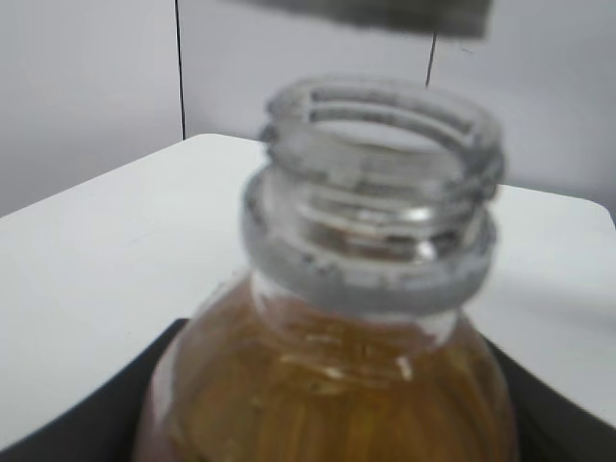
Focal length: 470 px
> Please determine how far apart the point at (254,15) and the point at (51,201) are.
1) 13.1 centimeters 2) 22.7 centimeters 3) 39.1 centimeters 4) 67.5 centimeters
3
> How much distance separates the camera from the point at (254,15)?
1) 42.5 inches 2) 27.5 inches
2
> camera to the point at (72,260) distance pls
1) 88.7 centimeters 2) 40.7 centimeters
2
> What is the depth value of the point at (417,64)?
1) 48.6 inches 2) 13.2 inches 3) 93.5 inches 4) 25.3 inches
4
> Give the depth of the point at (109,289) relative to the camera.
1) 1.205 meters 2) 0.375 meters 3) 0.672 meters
2
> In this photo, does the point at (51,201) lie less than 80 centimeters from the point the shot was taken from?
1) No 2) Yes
2
